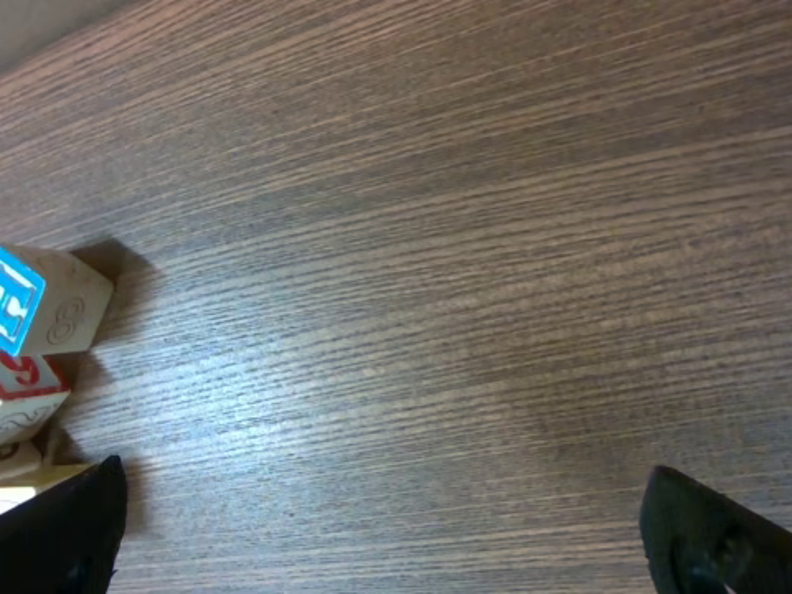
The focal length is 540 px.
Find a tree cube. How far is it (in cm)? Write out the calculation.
Position in the image: (35, 307)
Endpoints: (15, 355), (58, 251)
Size in the image = √((58 - 15)² + (355 - 251)²) = 113 px
Real size ≈ 3.8 cm
Depth = focal length · real size / size in the image = 540 · 3.8 / 113 = 18.2 cm
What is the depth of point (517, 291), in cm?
15.9
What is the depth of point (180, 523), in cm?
19.3
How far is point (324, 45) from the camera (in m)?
0.180
